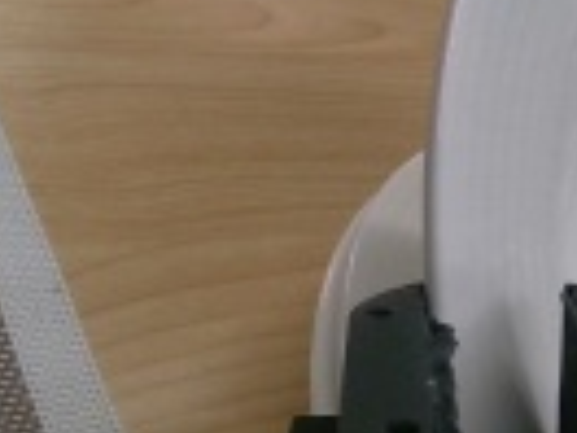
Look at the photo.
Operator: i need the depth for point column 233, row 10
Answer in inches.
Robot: 11.9 inches from the camera.
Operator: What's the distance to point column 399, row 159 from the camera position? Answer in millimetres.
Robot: 290 millimetres, roughly.
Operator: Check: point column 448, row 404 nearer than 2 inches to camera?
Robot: no
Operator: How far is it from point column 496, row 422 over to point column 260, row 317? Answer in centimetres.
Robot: Approximately 12.6 centimetres.
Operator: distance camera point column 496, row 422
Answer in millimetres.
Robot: It's about 95 millimetres away.
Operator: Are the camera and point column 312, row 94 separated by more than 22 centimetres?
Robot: yes
